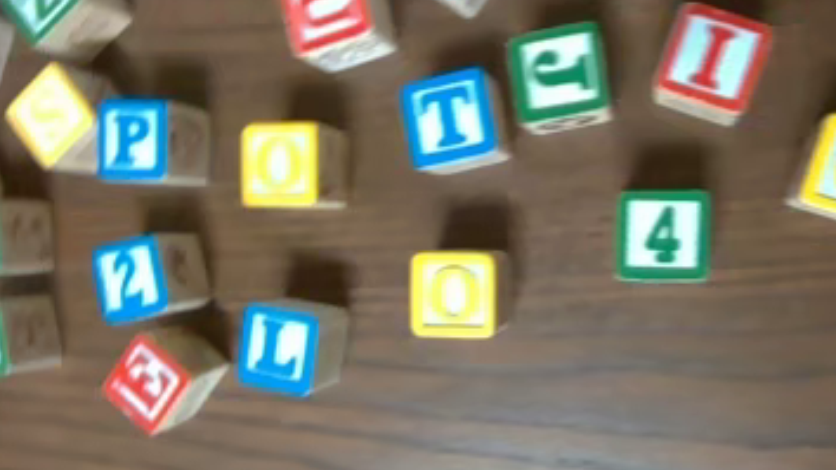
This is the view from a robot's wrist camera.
Dragging the cube at (662, 216) to the left in the image: away from the centre or toward the centre?
Answer: toward the centre
If a hook dragged the cube at (662, 216) horizontally until it reached the nearer side edge of the picture, would it move left or right?
Answer: right
